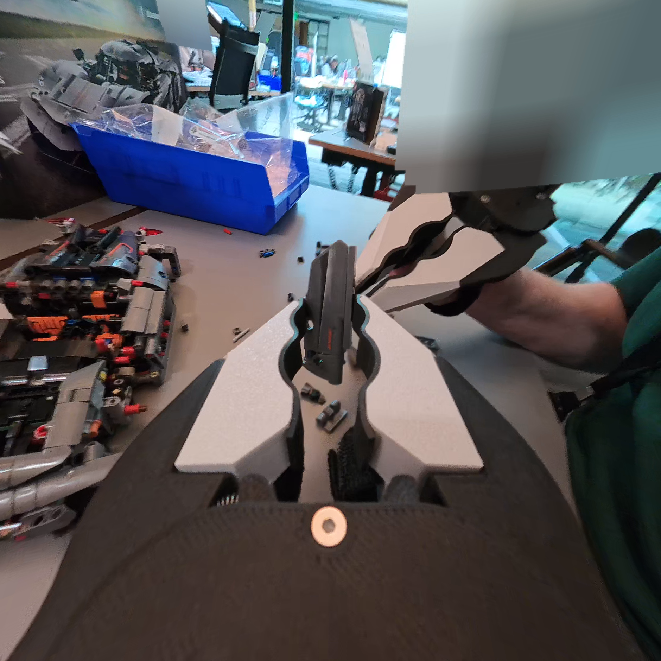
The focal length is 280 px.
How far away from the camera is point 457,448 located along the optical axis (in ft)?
0.22

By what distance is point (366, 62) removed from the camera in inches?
69.06

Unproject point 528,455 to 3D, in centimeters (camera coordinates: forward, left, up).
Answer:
(6.4, -4.5, -2.8)

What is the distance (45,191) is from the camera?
0.39 m

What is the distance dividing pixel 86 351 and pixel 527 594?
248mm

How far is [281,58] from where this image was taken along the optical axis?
121.7cm

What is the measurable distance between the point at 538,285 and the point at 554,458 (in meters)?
0.16

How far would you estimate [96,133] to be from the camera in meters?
0.39

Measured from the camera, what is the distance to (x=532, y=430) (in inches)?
9.85

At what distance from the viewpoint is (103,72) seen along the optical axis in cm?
41.7

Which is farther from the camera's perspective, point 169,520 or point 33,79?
point 33,79

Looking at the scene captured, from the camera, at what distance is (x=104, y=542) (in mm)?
51

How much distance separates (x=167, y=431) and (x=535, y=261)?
9.814 ft

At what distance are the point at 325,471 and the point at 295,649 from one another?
170 millimetres

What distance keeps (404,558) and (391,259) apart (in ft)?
0.47

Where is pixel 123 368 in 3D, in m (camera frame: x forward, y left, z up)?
(0.213, 0.155, -0.028)

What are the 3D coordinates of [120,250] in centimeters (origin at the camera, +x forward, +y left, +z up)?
(25.9, 19.2, 7.4)

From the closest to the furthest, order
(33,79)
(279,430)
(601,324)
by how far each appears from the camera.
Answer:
(279,430), (601,324), (33,79)

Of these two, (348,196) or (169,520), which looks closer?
(169,520)

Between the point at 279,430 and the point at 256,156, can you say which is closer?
the point at 279,430

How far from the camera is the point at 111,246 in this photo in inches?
10.39

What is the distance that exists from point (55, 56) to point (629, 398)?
0.72 metres

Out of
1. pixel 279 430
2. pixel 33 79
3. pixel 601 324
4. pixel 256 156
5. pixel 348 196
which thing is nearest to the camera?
pixel 279 430
